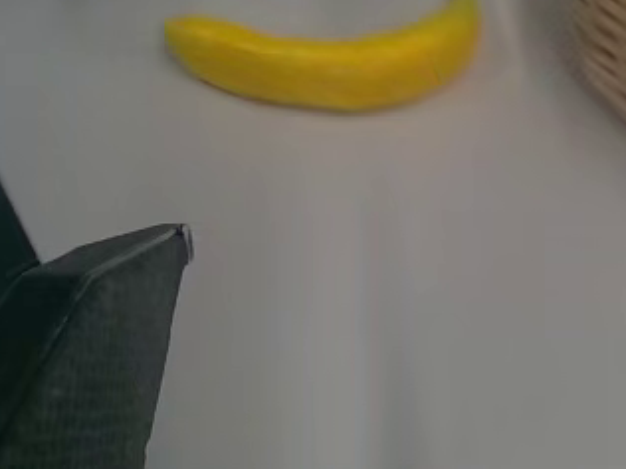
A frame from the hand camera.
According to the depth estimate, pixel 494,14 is 0.349 metres from the camera.
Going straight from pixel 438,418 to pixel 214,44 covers 0.174 metres.
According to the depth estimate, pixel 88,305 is 0.075 metres from the camera.
